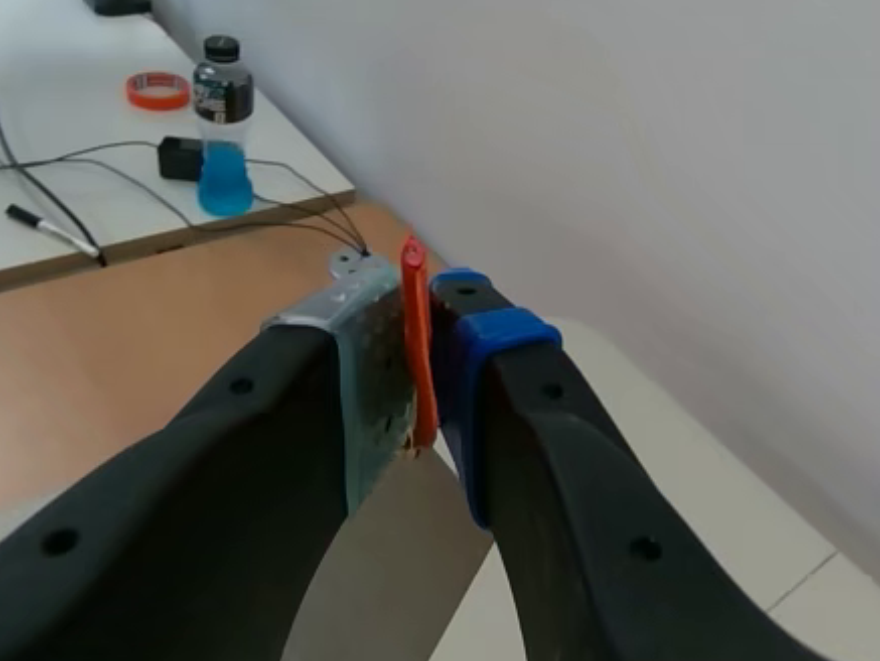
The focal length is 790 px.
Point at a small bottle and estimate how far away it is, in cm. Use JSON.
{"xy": [224, 83], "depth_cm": 88.4}
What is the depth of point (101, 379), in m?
0.767
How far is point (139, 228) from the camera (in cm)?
93.9
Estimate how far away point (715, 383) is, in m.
0.733
